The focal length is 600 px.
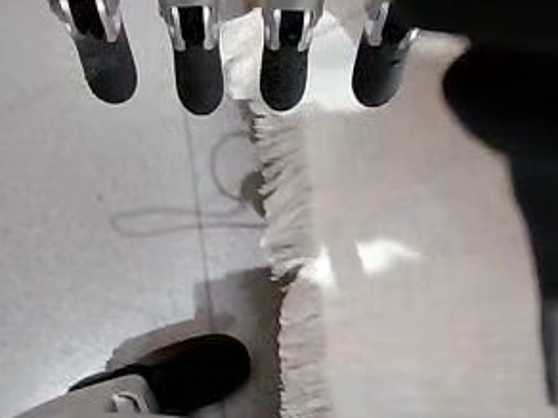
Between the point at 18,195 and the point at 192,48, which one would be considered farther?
the point at 18,195

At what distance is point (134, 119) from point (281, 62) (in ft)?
1.57

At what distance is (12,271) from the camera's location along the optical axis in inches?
22.83

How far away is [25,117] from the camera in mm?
608

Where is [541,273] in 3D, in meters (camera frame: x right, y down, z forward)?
(0.036, 0.009, 0.088)

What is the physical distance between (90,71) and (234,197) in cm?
47.7

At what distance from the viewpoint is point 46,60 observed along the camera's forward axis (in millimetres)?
622

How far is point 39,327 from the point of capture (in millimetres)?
575

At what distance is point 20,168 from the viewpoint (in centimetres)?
59.9

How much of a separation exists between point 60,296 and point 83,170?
13.4 cm

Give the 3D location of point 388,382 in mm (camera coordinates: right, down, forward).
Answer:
(75, 121, 418)

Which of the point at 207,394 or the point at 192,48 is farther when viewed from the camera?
the point at 207,394

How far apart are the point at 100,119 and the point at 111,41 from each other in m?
0.50

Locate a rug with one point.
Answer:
(421,243)

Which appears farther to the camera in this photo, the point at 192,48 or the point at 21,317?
the point at 21,317

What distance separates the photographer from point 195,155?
630mm

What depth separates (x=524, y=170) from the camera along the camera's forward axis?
0.250ft

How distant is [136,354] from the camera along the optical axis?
1.923ft
